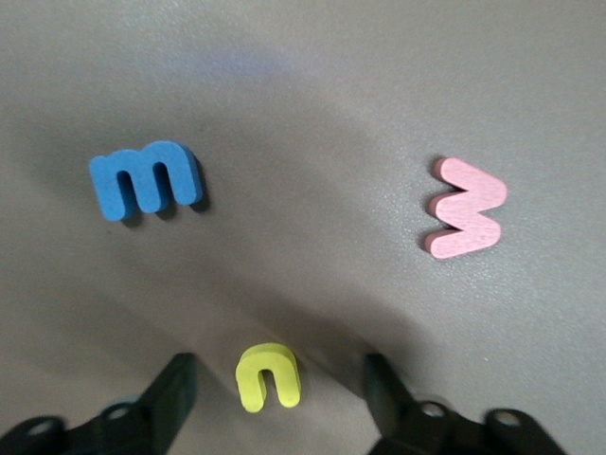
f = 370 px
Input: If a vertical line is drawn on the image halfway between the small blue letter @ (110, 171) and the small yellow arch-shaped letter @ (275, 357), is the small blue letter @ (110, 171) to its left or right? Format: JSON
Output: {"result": "left"}
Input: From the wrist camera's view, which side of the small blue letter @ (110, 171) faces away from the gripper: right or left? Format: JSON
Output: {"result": "left"}
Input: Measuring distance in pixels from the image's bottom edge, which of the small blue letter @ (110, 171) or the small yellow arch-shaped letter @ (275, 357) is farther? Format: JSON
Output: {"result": "the small blue letter"}
